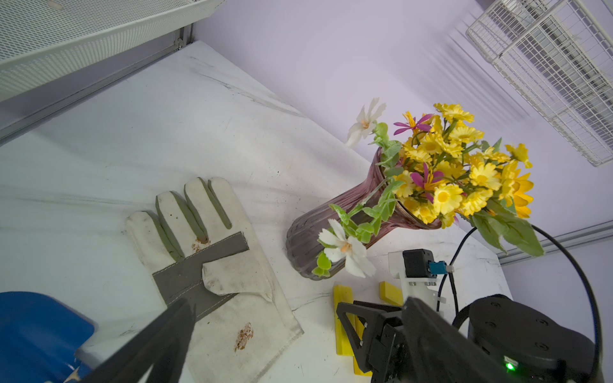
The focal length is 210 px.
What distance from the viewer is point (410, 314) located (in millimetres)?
91

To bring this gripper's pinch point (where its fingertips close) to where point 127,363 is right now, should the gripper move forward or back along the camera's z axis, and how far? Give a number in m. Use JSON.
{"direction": "back", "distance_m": 0.033}

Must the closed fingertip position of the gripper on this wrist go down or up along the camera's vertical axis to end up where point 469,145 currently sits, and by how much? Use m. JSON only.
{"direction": "up", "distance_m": 0.086}

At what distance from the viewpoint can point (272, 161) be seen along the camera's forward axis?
44.6 cm

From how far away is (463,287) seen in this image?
0.564m

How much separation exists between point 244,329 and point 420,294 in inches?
8.70

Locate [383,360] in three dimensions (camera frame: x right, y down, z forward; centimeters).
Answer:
(9.0, 17.6, 23.5)

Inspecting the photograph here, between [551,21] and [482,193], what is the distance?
1.375ft

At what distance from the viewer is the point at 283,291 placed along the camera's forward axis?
0.327 m

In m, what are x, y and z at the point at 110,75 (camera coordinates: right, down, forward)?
(-0.320, -0.178, 0.360)

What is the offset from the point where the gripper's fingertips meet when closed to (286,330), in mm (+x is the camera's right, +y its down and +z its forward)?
(-21, 135, 206)

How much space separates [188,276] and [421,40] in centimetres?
56.2

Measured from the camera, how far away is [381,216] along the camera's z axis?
0.552ft

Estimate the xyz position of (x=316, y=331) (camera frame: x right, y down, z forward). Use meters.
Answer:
(0.022, 0.199, 0.321)

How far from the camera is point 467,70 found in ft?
1.458

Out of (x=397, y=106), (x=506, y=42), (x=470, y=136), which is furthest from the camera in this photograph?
(x=397, y=106)

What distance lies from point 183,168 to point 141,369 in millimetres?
321

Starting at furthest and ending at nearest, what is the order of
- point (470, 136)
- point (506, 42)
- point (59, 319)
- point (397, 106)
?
point (397, 106) → point (506, 42) → point (59, 319) → point (470, 136)

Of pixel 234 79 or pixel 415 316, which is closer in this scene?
pixel 415 316

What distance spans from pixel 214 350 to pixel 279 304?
9.4 centimetres

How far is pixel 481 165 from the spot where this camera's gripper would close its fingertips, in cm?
15.1

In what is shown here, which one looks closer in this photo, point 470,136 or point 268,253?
point 470,136

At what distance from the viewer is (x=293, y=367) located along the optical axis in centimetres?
28.3

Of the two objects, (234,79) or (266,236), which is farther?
(234,79)

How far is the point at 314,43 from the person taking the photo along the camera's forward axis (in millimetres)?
475

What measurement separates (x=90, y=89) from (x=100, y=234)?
228mm

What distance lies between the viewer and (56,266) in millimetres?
223
